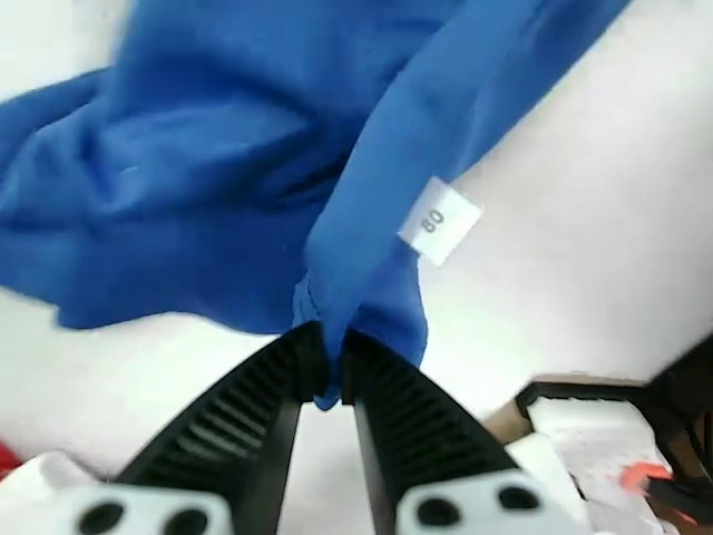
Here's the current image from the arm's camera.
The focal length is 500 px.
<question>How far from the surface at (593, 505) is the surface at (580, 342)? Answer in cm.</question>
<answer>9.1</answer>
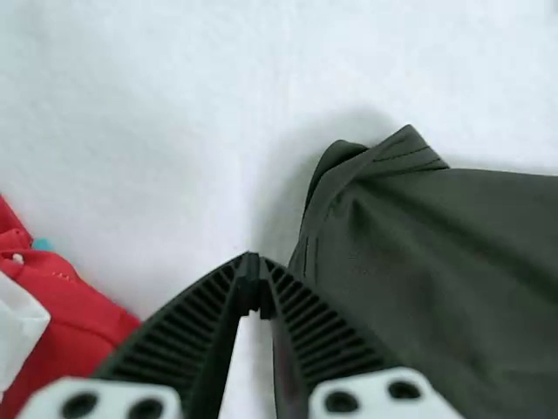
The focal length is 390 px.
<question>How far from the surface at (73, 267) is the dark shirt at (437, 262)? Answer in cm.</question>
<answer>16.5</answer>
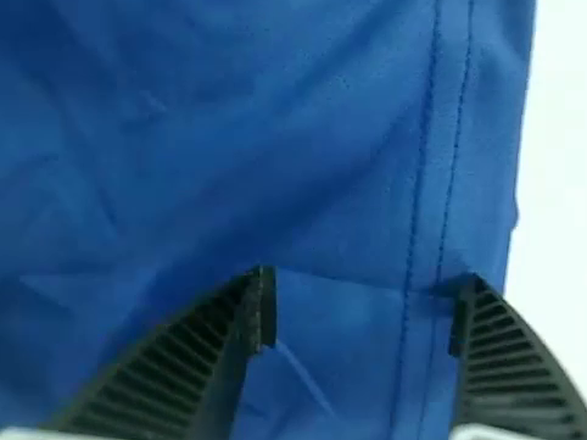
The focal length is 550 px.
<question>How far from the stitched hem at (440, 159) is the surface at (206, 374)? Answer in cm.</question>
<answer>7.4</answer>
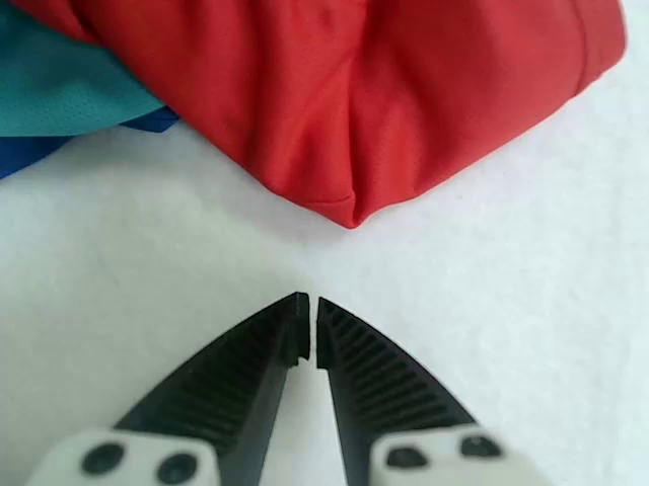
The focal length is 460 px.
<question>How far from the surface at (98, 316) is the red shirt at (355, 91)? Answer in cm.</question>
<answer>10.3</answer>
